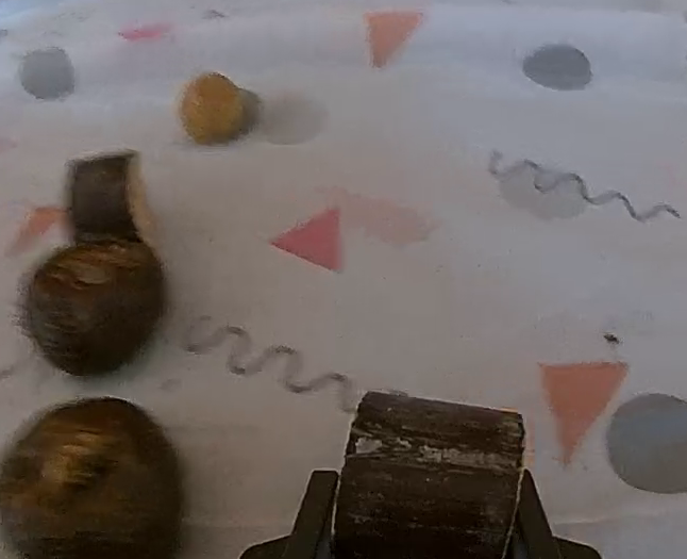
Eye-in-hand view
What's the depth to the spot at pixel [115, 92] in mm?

274

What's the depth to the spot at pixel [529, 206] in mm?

207

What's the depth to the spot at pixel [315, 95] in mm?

259

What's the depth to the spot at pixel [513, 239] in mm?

196

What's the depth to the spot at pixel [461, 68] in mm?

259

